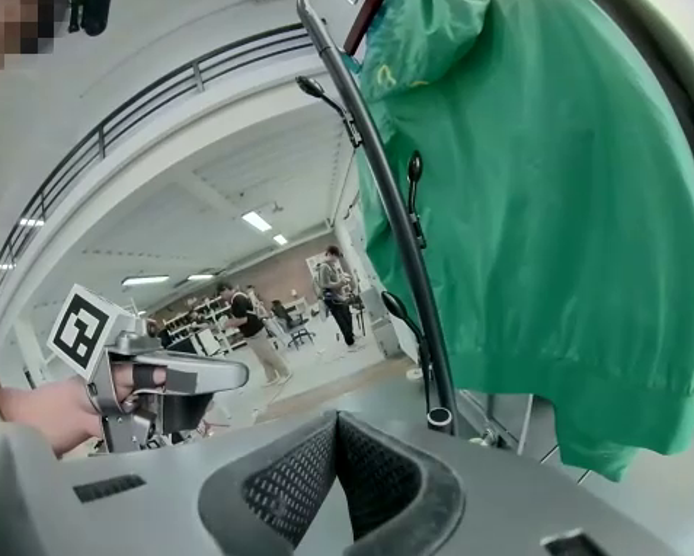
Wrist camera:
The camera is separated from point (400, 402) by five feet.
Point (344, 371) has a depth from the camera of nine feet.
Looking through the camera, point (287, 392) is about nine feet away.
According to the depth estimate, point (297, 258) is twenty feet from the camera.
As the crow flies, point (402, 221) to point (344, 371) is nine feet.
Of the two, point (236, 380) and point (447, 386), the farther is point (447, 386).
